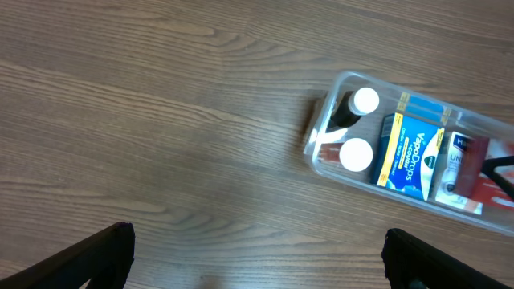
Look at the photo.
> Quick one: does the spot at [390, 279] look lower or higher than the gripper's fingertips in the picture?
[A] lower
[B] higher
A
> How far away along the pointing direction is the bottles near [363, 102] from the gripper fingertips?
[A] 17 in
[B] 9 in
B
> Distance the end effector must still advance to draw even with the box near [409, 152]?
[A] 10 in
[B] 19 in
A
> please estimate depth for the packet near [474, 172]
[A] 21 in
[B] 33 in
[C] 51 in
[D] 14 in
D
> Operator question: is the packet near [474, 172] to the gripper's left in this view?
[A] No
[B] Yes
A
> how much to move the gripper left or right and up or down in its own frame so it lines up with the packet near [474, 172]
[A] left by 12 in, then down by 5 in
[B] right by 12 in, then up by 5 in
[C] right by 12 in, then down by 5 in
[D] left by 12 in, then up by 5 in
C
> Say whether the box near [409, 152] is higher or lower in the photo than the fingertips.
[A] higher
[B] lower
A
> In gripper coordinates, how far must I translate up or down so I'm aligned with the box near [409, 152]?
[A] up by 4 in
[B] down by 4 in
B
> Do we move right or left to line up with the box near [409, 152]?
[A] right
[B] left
A
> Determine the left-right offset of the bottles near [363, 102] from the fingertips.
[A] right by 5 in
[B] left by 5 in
A
